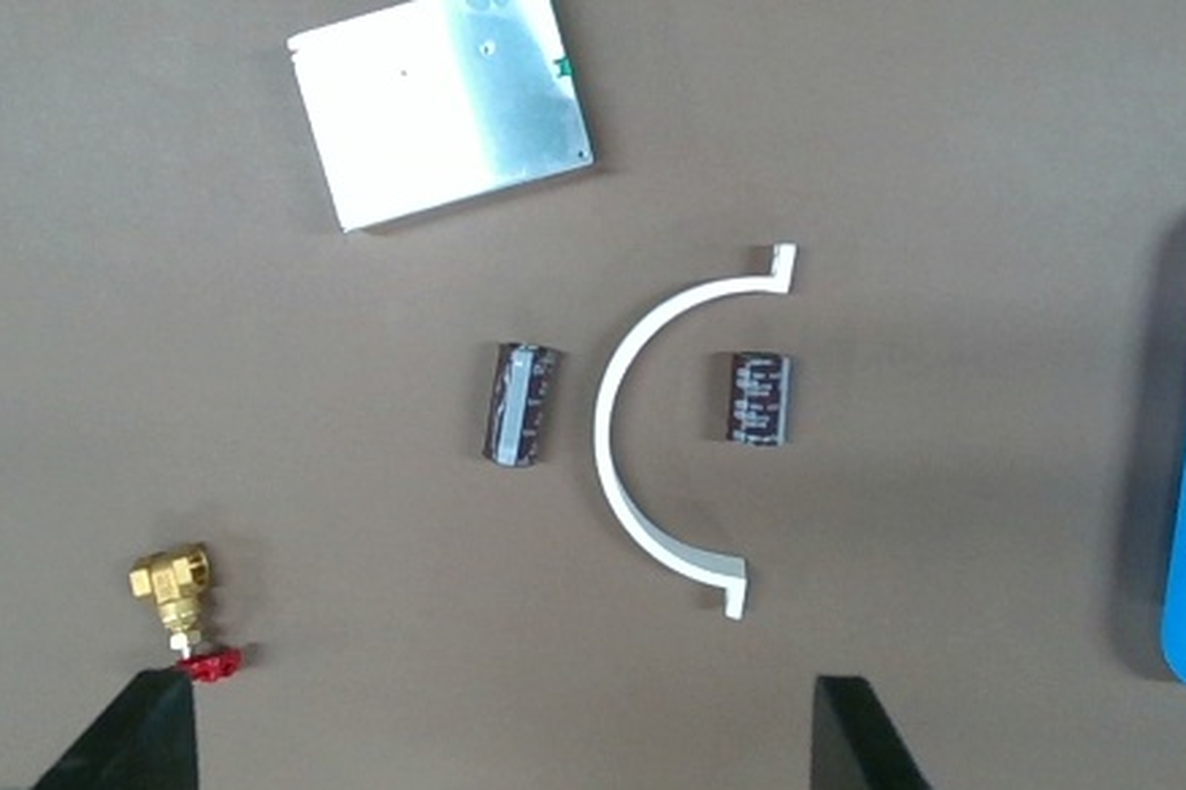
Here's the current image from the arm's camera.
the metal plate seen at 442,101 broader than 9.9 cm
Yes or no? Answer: yes
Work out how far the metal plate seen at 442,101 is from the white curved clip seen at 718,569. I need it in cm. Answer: 28.1 cm
